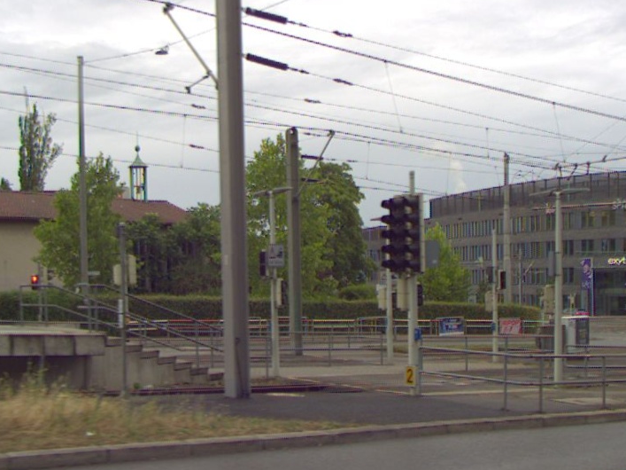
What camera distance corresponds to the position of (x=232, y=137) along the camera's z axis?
1420 centimetres

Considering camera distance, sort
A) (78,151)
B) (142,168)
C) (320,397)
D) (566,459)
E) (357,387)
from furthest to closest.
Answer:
(142,168)
(78,151)
(357,387)
(320,397)
(566,459)

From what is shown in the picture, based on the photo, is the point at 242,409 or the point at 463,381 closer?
the point at 242,409

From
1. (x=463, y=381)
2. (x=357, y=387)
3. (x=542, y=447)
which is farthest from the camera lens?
(x=463, y=381)

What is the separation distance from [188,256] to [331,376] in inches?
1628

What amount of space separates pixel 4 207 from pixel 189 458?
1769 inches

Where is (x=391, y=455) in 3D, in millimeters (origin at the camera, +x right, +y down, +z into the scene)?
(871, 2376, 9737)

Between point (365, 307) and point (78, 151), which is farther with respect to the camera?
point (365, 307)

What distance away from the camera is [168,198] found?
221 ft

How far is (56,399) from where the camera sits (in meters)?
9.98

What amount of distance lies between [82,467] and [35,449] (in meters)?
0.51

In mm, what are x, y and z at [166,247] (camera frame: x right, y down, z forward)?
(-10035, 844, 59072)

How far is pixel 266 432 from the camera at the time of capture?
10.5 meters

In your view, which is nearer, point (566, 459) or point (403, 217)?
point (566, 459)

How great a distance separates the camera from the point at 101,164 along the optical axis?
41.9 meters

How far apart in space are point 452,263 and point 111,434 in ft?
153

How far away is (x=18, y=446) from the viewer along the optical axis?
8681 millimetres

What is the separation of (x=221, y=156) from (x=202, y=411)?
4.33 metres

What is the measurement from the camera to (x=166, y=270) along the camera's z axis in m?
62.2

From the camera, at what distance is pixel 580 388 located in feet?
58.5

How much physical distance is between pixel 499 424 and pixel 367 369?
781 cm

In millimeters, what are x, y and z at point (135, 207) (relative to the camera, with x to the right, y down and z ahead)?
(-12692, -1909, 61399)

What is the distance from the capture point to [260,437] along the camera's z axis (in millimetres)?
10376
